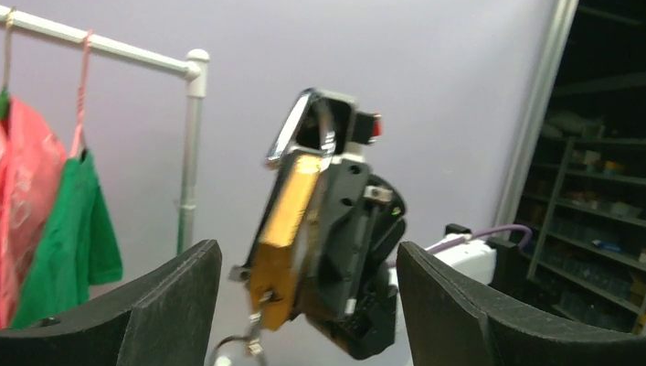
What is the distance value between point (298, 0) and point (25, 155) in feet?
1.635

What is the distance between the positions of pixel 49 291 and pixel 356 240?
8.75 inches

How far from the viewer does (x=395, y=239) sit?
36.0cm

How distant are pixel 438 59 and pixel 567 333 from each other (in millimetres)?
745

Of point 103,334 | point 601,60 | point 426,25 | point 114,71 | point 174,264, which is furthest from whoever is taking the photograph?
point 601,60

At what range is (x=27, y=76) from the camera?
65.9 cm

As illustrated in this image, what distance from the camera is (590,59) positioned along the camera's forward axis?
409.6cm

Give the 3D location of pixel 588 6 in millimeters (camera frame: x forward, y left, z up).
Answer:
(3589, -2340, 1547)

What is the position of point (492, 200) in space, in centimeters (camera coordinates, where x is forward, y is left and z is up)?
(79.2, -33.6, -3.6)

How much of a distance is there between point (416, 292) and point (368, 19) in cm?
68.0

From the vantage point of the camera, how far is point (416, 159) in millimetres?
762

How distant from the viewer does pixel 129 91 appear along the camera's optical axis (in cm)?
68.1

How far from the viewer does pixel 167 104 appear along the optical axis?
69.1cm

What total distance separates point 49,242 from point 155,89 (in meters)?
0.461

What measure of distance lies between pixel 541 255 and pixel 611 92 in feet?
6.285

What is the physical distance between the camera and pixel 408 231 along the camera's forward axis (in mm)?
780

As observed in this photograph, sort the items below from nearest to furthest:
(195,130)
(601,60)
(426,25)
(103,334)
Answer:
(103,334) < (195,130) < (426,25) < (601,60)

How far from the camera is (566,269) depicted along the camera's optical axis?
4.372 meters

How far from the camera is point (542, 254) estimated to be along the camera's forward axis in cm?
470.8

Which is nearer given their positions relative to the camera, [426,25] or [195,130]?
[195,130]

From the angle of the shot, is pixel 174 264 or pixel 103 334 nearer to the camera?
pixel 103 334

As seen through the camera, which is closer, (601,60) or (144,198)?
(144,198)

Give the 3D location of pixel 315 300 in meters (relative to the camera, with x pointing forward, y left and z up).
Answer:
(0.211, 0.004, -0.064)
